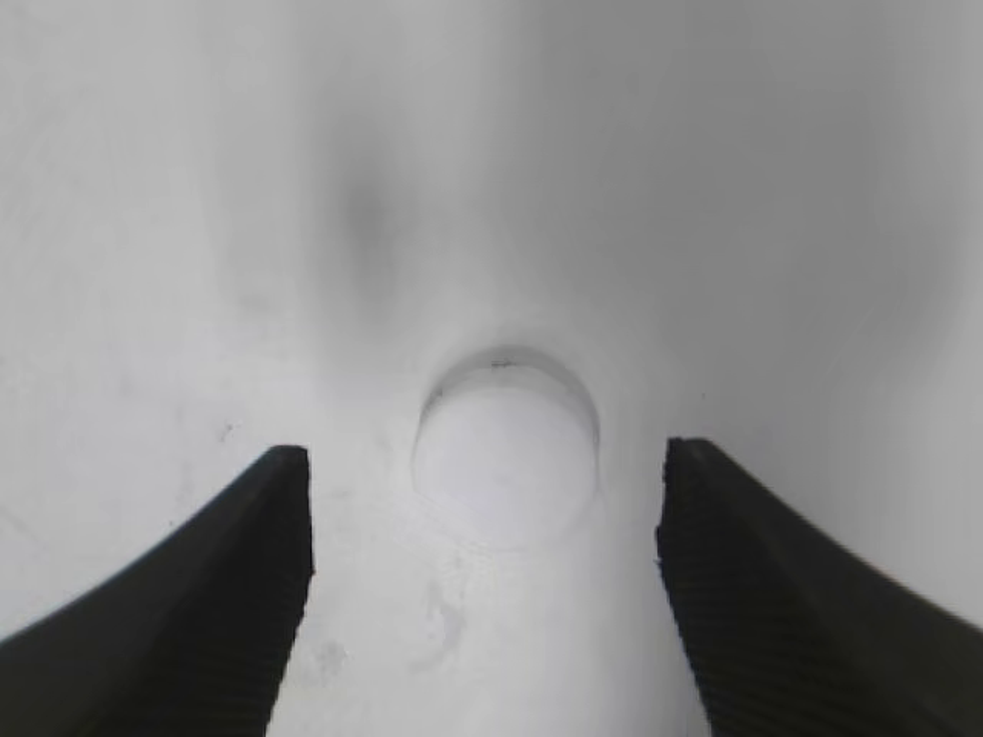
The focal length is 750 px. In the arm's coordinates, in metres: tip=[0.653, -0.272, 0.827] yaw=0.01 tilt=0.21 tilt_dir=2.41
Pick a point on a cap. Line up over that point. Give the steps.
Cap: pixel (506, 446)
Going straight down, the gripper lands at: (509, 418)
Offset right in the image ≈ -0.001 m
Offset up in the image ≈ -0.007 m
Image right, in the arm's axes = (cos(yaw), sin(yaw)) = (cos(0.01), sin(0.01)) = (1.000, 0.010)
Image up, in the arm's axes = (-sin(yaw), cos(yaw)) = (-0.010, 1.000)
Move = offset right · image right + offset up · image up = -0.001 · (1.000, 0.010) + (-0.007) · (-0.010, 1.000) = (-0.001, -0.007) m
Target = tip + move = (0.653, -0.272) + (-0.001, -0.007) = (0.652, -0.279) m
Distance to move = √((-0.001)² + (-0.007)²) = 0.007 m
Lined up to begin with (within 0.02 m)? 0.007 < 0.02, so yes
